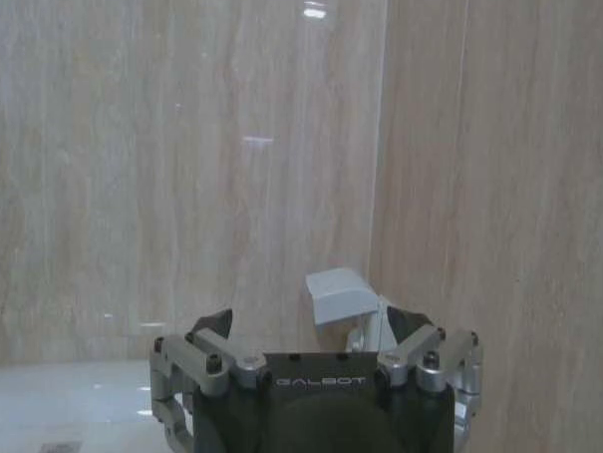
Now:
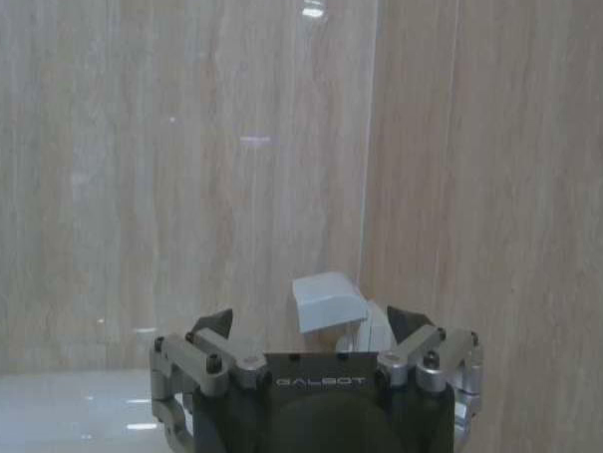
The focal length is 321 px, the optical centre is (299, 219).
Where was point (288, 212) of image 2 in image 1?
[301, 210]
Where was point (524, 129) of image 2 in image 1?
[529, 132]
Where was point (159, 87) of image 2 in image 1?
[180, 91]
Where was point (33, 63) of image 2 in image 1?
[61, 68]
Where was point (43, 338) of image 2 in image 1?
[68, 330]
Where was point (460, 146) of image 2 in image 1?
[468, 147]
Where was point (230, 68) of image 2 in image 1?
[246, 72]
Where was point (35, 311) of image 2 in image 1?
[61, 304]
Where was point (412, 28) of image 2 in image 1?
[420, 35]
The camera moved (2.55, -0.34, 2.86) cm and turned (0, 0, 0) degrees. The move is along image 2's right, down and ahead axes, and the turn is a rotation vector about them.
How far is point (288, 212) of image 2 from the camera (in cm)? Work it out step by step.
Match in image 1: (301, 210)
Lens distortion: small
With the camera's turn undone = (301, 210) rotated by (0, 0, 0) degrees = (301, 210)
Shift in x = 301 - 288 = 13 px
Pixels from centre = 301 - 299 = 2 px
Depth = (focal length * move right - pixels from centre * move ahead) / shift = (321 * 2.55 - 2 * 2.86) / 13 = (818.55 - 5.72) / 13 = 812.83 / 13 = 62.5 cm
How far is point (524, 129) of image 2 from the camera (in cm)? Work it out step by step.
Match in image 1: (529, 132)
Lens distortion: small, but non-square pixels can throw off triangulation
Depth ~ 32.5 cm
